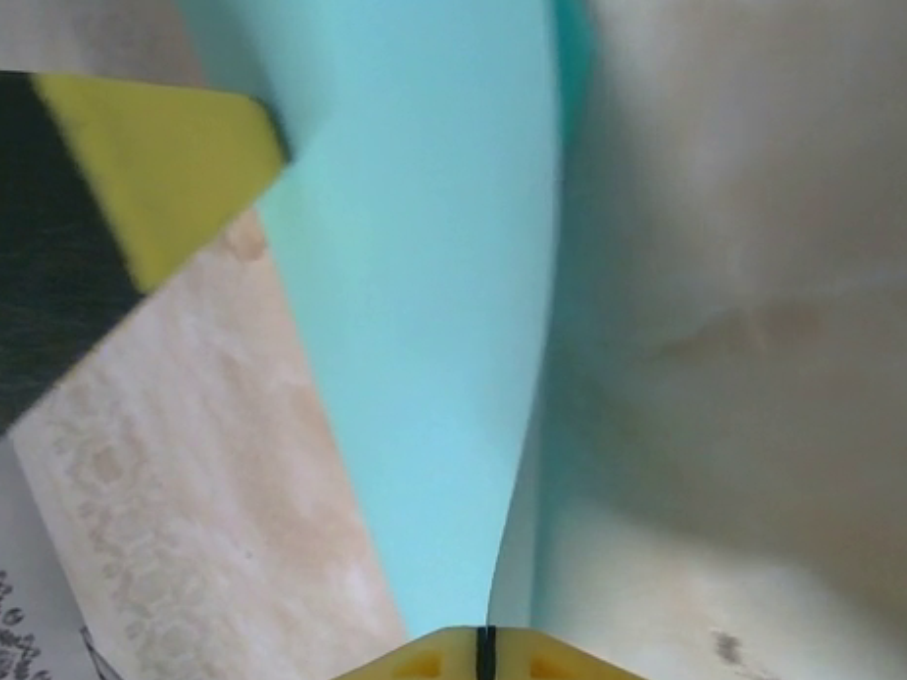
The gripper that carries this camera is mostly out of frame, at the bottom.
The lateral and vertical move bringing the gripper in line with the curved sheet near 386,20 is one centimetre left and seven centimetres up.
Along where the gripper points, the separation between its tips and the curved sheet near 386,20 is six centimetres.
